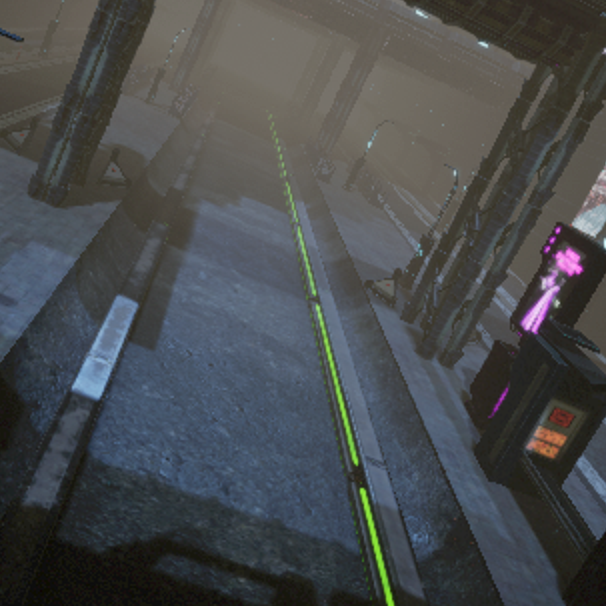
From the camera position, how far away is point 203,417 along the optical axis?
15442 millimetres

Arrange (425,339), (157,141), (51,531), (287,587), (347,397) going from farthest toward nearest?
(157,141) → (425,339) → (347,397) → (287,587) → (51,531)

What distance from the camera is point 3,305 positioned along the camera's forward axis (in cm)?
1343

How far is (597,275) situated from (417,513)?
7.46 m

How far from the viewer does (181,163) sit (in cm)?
3507

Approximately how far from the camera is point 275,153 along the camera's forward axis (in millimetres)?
52415

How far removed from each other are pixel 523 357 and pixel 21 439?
38.8ft

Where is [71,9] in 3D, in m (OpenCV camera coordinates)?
(-21.28, -26.79, 53.66)

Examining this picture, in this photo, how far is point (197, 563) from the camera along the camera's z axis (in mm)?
11794

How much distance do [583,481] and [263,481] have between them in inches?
392

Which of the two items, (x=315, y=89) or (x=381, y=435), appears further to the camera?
(x=315, y=89)

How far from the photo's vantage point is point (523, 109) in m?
21.5

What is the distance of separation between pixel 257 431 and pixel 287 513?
2446mm

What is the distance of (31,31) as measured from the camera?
46.5m

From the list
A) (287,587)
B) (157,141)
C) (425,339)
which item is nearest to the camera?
(287,587)

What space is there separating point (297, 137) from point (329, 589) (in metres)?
51.4

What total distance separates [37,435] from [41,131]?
16931 mm

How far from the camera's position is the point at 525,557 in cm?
1465

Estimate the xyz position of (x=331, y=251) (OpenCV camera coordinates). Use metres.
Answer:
(1.30, -2.70, 31.25)

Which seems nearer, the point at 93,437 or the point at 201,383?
the point at 93,437

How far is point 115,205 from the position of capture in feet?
70.6

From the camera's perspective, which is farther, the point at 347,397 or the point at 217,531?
the point at 347,397

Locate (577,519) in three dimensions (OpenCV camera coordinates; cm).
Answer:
(588, 447, 1530)
